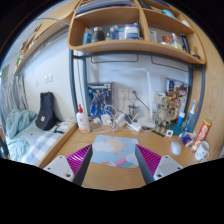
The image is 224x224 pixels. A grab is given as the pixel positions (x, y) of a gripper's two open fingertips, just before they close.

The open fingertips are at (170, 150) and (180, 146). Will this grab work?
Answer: Yes

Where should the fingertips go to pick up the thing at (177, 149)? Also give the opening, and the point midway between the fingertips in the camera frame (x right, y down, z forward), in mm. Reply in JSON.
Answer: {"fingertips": [[171, 150], [181, 148]], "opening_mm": 87, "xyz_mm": [372, 219, 360]}

